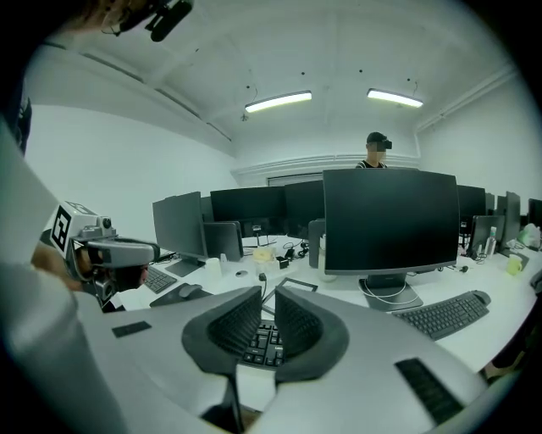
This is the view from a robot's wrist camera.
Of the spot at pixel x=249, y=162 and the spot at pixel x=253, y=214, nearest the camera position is the spot at pixel x=253, y=214.
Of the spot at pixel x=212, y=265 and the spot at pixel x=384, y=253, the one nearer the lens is the spot at pixel x=384, y=253.
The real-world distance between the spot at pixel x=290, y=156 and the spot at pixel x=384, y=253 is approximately 315.4 centimetres.
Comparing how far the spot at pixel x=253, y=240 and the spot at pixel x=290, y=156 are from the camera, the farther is the spot at pixel x=290, y=156.
